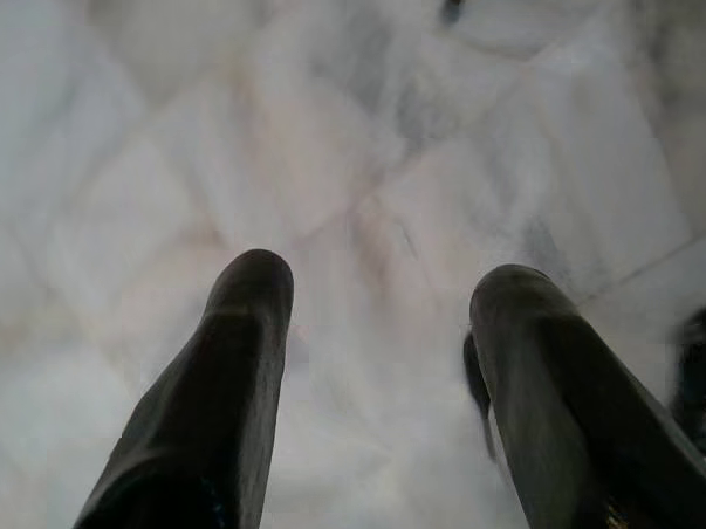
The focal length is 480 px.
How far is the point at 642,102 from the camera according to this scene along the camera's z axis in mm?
610

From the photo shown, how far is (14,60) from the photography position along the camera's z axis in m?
0.85

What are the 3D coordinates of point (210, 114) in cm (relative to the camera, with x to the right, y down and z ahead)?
(-20.6, -21.7, 68.4)

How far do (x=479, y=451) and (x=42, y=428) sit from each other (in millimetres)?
731

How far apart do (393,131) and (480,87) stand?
0.13m

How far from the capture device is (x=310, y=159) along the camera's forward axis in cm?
66.1

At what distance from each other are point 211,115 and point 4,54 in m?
0.49

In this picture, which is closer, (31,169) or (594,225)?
(594,225)

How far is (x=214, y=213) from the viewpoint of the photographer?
68.3 cm

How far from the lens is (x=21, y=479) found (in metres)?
0.83

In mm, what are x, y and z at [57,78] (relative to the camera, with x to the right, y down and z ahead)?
(-518, -326, 829)

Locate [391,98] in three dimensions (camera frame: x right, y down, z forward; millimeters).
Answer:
(52, -225, 645)

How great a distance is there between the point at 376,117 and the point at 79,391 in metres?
0.66

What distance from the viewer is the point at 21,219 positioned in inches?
32.31

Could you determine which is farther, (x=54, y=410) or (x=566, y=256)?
(x=54, y=410)

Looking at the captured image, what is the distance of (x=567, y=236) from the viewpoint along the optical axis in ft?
2.06

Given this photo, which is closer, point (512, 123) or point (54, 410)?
point (512, 123)

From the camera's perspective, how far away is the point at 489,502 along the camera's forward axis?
25.98 inches

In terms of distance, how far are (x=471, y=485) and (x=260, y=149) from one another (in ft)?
1.82

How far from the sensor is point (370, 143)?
65.1 centimetres

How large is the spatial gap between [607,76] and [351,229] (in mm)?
386
